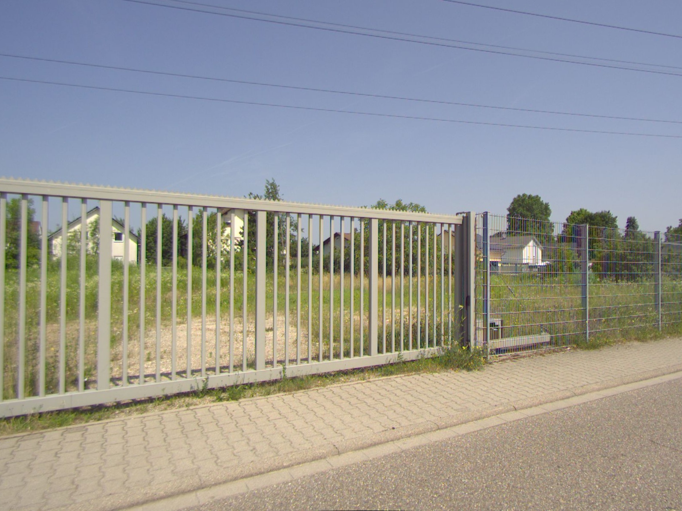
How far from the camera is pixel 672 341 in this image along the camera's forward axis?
282 inches

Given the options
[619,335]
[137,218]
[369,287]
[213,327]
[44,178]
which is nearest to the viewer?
[44,178]

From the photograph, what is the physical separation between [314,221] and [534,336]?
14.0 ft

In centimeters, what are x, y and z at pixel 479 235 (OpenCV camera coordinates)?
(201, -28, 598)

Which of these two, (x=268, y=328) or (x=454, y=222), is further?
(x=268, y=328)

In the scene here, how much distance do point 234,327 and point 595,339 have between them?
274 inches

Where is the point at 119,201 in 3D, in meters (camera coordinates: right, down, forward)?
(-2.14, -0.50, 4.23)

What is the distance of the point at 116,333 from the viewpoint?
8706 millimetres

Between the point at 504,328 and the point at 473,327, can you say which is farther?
the point at 504,328

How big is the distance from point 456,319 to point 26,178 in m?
5.23

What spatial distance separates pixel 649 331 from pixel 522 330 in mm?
3194

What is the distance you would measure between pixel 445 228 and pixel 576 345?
3.11 m

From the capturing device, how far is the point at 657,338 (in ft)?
24.3

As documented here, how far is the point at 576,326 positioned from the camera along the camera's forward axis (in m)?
7.08

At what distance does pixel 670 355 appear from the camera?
6.15 meters

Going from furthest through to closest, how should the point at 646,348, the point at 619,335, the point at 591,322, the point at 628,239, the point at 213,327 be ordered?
the point at 628,239, the point at 213,327, the point at 591,322, the point at 619,335, the point at 646,348

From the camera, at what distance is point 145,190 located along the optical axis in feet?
13.9

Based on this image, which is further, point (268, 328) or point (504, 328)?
point (268, 328)

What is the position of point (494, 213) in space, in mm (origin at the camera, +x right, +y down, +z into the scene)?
(2276, -598, 6078)

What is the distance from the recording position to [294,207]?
4983 millimetres

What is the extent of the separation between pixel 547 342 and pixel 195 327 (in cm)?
719

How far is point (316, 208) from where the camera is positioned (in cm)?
513

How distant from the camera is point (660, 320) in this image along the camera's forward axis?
7671 millimetres
